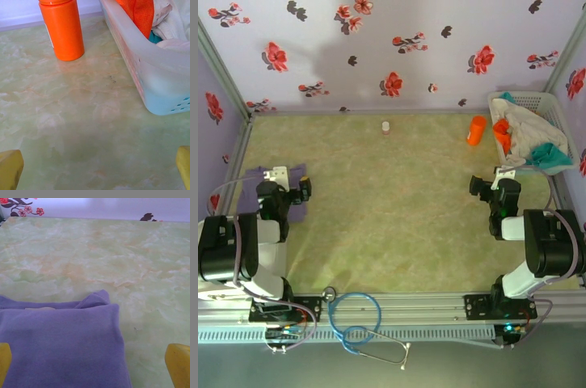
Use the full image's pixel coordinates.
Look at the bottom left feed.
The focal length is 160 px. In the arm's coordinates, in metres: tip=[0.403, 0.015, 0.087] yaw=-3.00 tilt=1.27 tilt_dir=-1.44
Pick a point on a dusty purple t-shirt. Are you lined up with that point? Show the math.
Dusty purple t-shirt: pixel (46, 344)
Going straight down, the gripper lands at: (87, 363)
Error right in the image ~ -0.034 m
Error up in the image ~ 0.014 m
Image right, in the arm's axes = (cos(yaw), sin(yaw)) = (cos(-3.00), sin(-3.00)) = (-0.990, -0.141)
Image up, in the arm's axes = (-sin(yaw), cos(yaw)) = (0.141, -0.990)
Move = error right * image right + error up * image up = -0.034 * (-0.990, -0.141) + 0.014 * (0.141, -0.990) = (0.036, -0.009) m
Target = tip + move = (0.403, 0.015) + (0.036, -0.009) = (0.439, 0.006) m
Length of the move = sqrt(0.036**2 + (-0.009)**2) = 0.037 m
Lined up (within 0.02 m)? 0.037 >= 0.02, so no
